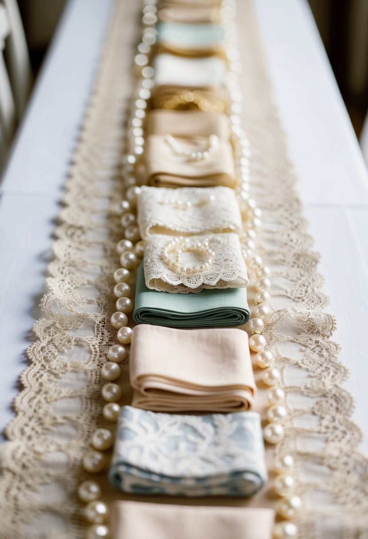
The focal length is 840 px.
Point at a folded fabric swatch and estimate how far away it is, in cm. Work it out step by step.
Location: (189, 454)
Edges: (113, 453), (263, 456)
Size in the image = sqrt((263 - 113)^2 + (456 - 453)^2) = 150 px
True size ≈ 12.8 cm
Distance = focal length * true size / size in the image = 840 * 12.8 / 150 = 71.7 cm
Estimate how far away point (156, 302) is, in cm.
85.5
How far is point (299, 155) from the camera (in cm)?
112.5
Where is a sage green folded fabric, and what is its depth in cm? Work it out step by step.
Location: (190, 307)
Edges: (135, 304), (248, 310)
Size in the image = sqrt((248 - 135)^2 + (310 - 304)^2) = 113 px
True size ≈ 11.5 cm
Distance = focal length * true size / size in the image = 840 * 11.5 / 113 = 85.5 cm
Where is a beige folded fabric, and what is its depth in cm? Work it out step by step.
Location: (191, 369)
Edges: (129, 364), (253, 376)
Size in the image = sqrt((253 - 129)^2 + (376 - 364)^2) = 125 px
True size ≈ 11.5 cm
Distance = focal length * true size / size in the image = 840 * 11.5 / 125 = 77.3 cm
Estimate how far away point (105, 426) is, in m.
0.773
